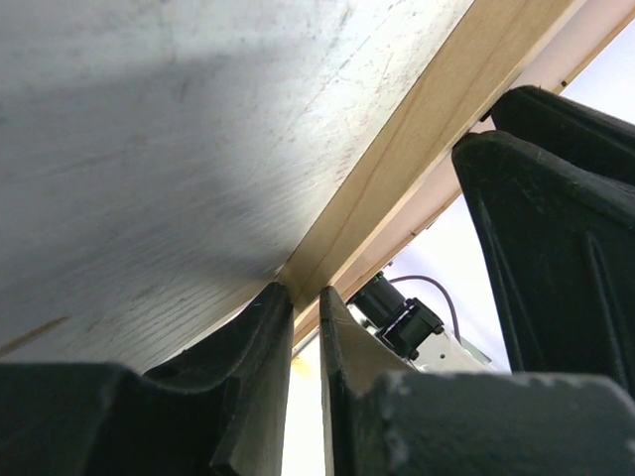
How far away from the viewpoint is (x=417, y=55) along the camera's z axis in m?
0.085

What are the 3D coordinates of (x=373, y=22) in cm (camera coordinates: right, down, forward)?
(0.8, -3.1, 6.1)

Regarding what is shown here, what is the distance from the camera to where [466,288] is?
2.944 feet

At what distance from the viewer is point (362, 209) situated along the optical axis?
0.122 metres

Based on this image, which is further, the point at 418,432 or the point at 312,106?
the point at 312,106

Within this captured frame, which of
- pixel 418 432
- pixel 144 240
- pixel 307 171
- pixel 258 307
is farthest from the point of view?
pixel 258 307

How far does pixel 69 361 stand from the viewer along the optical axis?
0.072 metres

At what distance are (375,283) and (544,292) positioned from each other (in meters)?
0.511

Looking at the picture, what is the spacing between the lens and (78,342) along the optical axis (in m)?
0.070

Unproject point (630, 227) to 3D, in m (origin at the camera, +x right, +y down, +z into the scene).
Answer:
(0.070, -0.002, 0.095)

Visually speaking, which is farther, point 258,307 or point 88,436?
point 258,307

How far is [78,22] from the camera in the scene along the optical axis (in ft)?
0.098

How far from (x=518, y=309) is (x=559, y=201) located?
0.031m

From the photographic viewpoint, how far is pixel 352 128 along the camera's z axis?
9.0cm

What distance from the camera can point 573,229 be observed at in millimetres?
101

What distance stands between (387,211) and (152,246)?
72mm

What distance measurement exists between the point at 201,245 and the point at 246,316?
3.6 cm
